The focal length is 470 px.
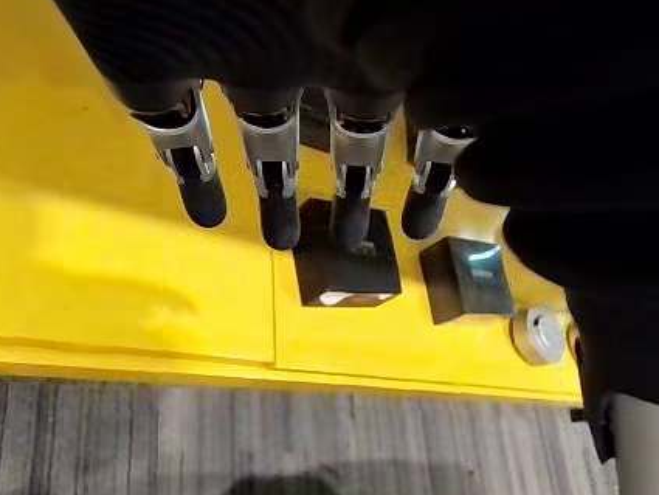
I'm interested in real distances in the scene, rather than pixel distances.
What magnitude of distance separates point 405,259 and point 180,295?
265 mm

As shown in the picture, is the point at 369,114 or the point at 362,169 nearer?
the point at 369,114

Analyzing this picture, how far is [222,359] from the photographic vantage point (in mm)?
409

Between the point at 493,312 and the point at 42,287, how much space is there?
453mm

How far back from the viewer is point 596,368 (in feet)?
0.24

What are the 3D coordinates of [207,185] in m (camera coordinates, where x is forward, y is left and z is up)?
(0.159, 0.039, 0.019)

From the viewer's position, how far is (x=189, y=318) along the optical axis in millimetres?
408

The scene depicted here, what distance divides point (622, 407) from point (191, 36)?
0.09 m

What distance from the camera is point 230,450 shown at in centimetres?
58.9

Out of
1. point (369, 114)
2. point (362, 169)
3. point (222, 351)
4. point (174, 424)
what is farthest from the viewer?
point (174, 424)

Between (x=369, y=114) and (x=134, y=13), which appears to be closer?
(x=134, y=13)

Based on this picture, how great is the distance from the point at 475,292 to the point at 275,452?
13.36 inches

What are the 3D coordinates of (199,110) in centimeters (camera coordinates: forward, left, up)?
(12.5, 3.2, 3.3)

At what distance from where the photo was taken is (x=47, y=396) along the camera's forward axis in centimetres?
52.5

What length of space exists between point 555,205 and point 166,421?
598mm

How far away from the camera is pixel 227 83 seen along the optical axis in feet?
0.30

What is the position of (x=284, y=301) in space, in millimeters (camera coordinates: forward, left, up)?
(457, 44, -53)

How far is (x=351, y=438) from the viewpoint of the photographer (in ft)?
2.24

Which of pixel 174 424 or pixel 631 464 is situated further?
pixel 174 424

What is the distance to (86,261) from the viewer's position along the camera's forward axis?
387mm

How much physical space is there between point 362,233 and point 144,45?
0.400ft

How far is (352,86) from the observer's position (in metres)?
0.09

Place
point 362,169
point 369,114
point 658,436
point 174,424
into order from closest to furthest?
point 658,436 → point 369,114 → point 362,169 → point 174,424
